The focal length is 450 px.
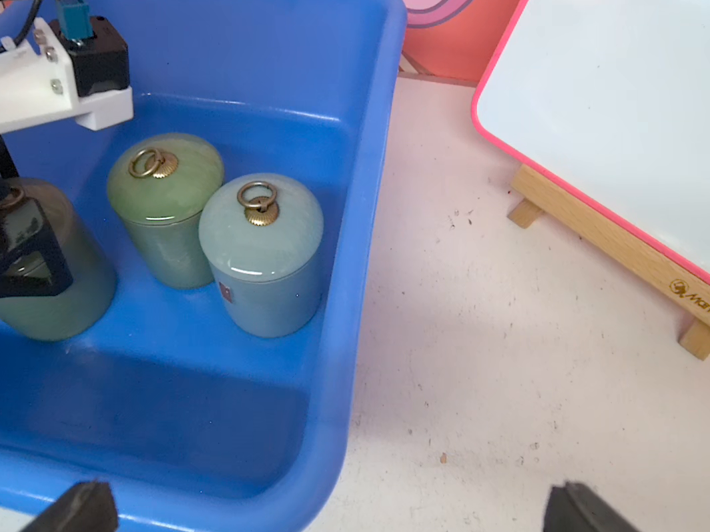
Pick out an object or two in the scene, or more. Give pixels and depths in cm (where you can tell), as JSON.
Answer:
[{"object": "basket", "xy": [170, 514], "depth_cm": 17.3}, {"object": "tea canister", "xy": [67, 299]}]

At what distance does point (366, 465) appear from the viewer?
0.302 m

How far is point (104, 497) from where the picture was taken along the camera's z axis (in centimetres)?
9.8

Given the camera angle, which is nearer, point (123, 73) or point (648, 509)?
point (123, 73)

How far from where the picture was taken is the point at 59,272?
0.267m

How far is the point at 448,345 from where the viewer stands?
349 millimetres

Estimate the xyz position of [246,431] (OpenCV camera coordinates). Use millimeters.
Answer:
(-75, 104, 305)

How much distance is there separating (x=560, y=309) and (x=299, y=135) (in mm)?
287

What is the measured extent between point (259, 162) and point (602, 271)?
0.324m

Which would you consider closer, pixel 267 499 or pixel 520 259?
pixel 267 499

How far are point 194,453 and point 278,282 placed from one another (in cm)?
12.2

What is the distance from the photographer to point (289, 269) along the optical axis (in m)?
0.275

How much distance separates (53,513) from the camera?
0.280 ft

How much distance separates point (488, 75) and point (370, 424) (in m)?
0.277

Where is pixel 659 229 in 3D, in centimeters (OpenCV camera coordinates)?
(22.1, -2.6, 33.4)

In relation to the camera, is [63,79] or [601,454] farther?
[601,454]

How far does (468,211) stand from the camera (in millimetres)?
420

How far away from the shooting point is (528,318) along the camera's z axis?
366mm
